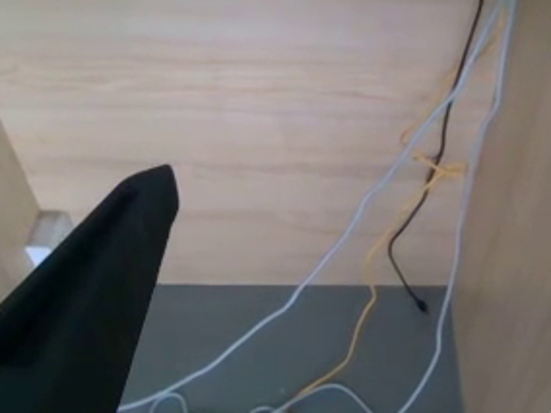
Comparing the spot at [396, 140] and the spot at [229, 338], the smaller distance from the camera belongs to the spot at [396, 140].
The spot at [12, 37] appears at a camera distance of 93.6 cm.
The spot at [12, 37] lies at a distance from the spot at [299, 289] of about 62.1 cm.
The camera is separated from the spot at [189, 45] by 91.3 cm.
For the spot at [542, 163] versus the spot at [299, 289], the deeper object is the spot at [299, 289].
The actual distance between the spot at [542, 163] and the spot at [229, 338] is close to 68.2 cm.
The estimated distance from the spot at [189, 45] to the spot at [396, 140] is 32.8 cm.
The camera is separated from the spot at [291, 92] by 94.5 cm.
